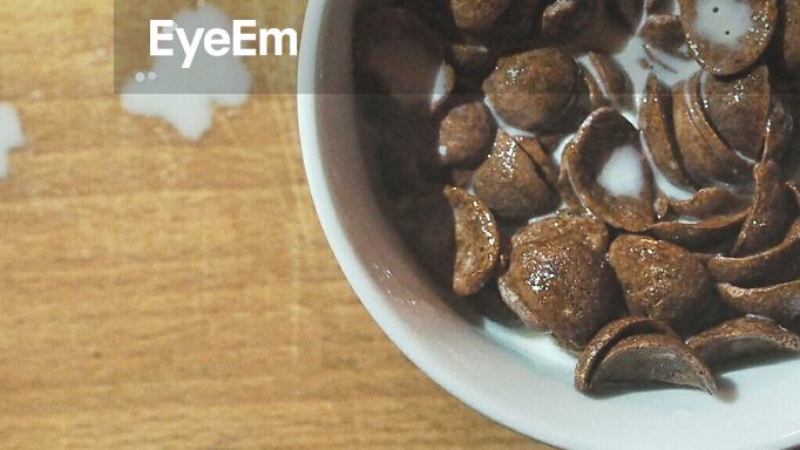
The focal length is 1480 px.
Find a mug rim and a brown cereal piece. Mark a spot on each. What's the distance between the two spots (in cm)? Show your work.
Mug rim: at (321, 20), depth ≈ 22.8 cm
Brown cereal piece: at (562, 279), depth ≈ 23.8 cm
Offset in the image plane ≈ 5.6 cm
Depth offset = 23.8 - 22.8 = 1.0 cm
Total distance = √(offset in the image plane² + depth offset²) = √(5.6² + 1.0²) = 5.7 cm
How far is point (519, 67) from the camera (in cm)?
25.0
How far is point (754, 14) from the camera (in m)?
0.240
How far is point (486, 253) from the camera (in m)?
0.246
